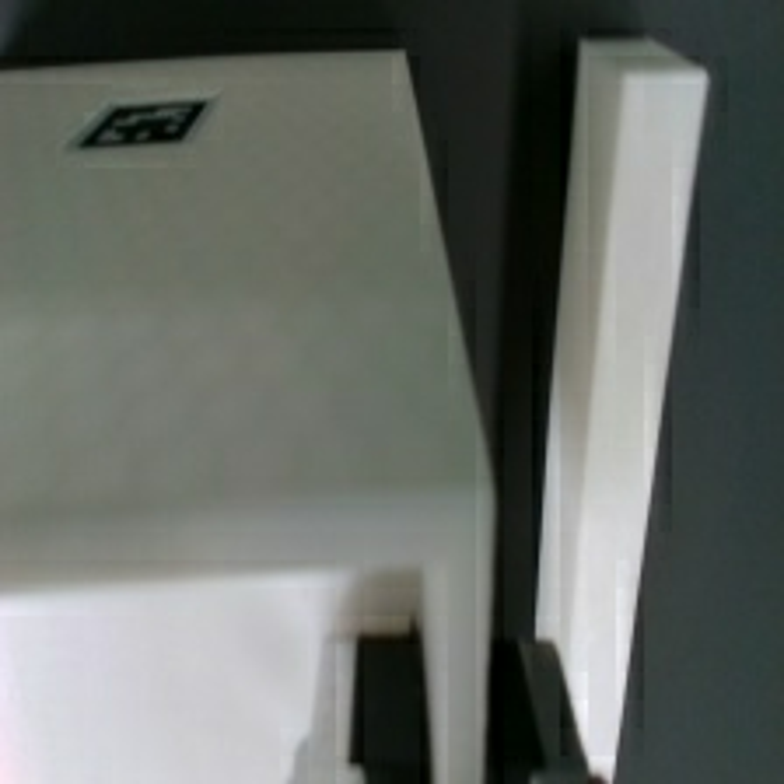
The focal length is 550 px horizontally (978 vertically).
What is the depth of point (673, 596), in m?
0.211
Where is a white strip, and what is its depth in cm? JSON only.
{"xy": [638, 117], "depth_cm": 13.2}
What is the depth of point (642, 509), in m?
0.164
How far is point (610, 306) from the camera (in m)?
0.145
